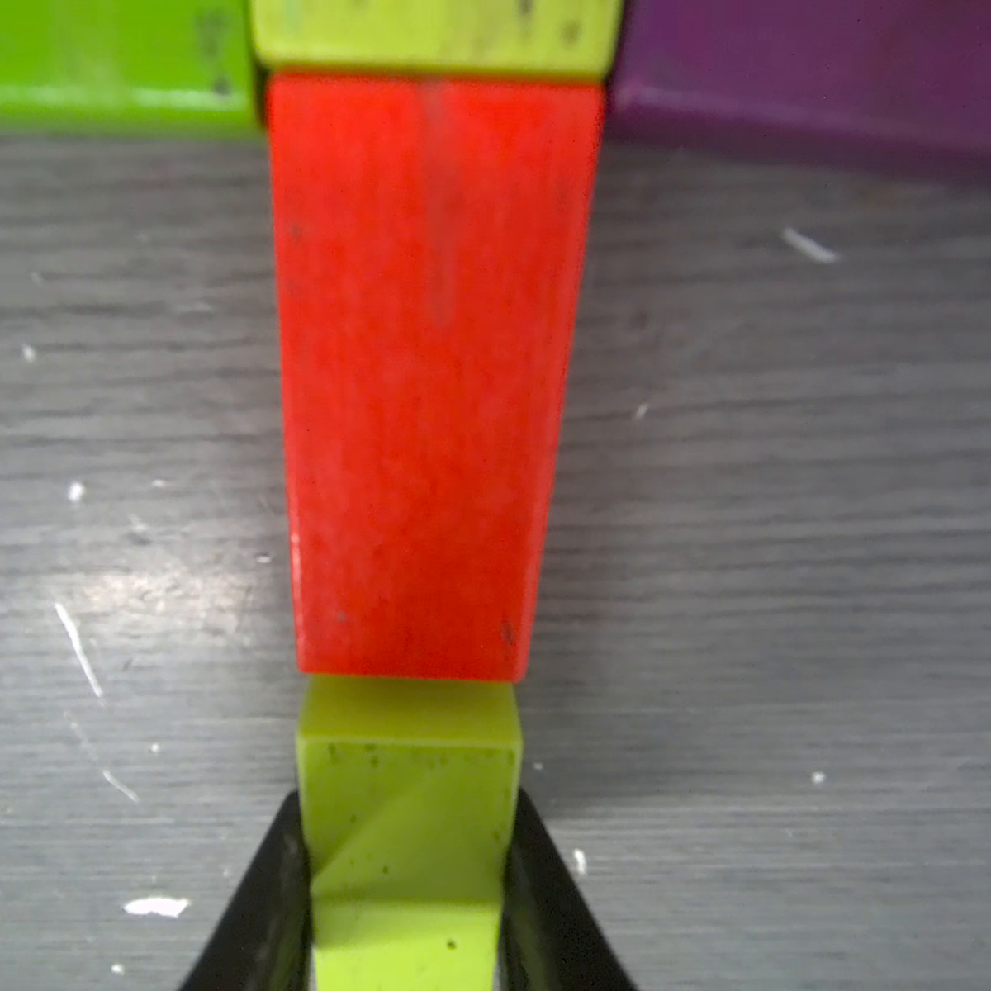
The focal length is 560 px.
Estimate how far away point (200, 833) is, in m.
0.096
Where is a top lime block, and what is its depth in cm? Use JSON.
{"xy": [86, 64], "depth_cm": 4.8}
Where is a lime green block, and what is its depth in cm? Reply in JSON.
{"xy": [410, 751], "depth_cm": 7.0}
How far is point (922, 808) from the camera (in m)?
0.091
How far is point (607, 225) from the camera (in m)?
0.060
